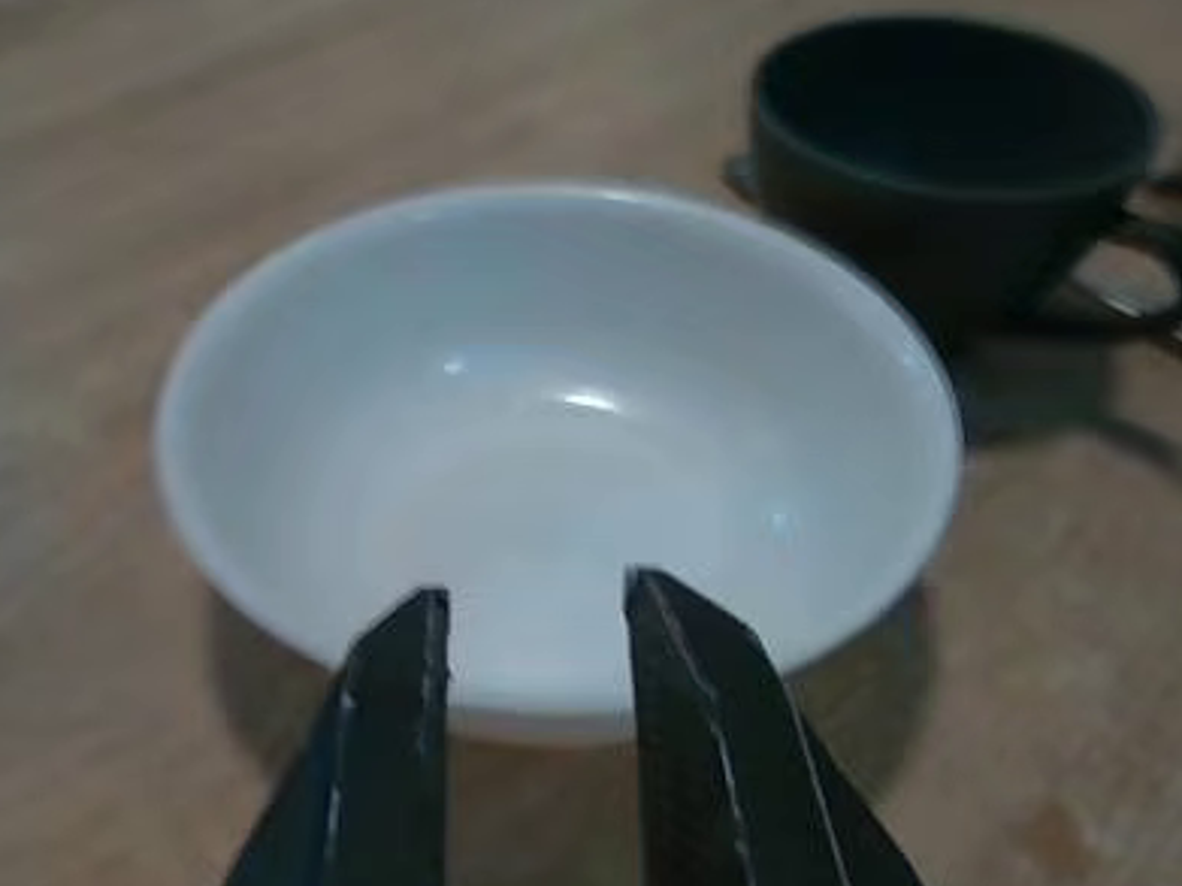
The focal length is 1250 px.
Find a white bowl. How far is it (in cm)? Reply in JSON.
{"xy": [512, 391], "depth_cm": 30.0}
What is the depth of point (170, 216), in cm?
39.4
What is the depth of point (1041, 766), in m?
0.23
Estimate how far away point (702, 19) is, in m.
0.48
